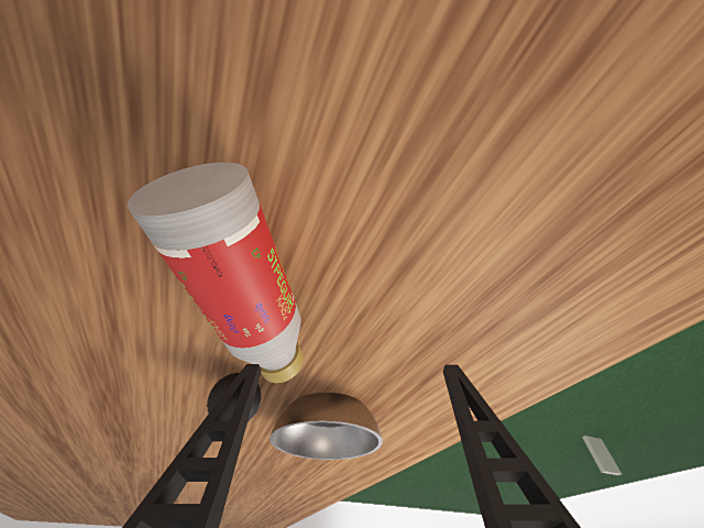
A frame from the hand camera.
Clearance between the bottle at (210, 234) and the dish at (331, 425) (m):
0.082
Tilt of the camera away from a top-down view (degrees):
41
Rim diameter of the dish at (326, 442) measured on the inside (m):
0.104
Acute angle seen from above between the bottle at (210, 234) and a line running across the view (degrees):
84
